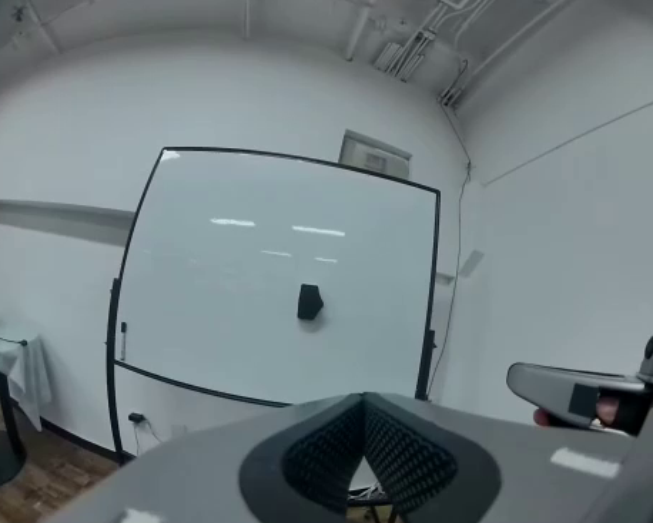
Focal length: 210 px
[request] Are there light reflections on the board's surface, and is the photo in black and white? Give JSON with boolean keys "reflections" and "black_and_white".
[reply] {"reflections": true, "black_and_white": false}
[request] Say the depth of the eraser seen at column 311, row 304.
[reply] 663 millimeters
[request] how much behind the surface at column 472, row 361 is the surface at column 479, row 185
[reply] 246 millimeters
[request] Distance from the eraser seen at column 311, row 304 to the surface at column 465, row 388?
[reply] 1113 millimeters
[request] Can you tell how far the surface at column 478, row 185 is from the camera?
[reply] 1244 millimeters
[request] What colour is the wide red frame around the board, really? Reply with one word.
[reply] Black
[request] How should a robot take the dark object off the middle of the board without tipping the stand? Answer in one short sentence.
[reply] Grip it by its sides and pull it gently away from the board while avoiding any push against the surface.
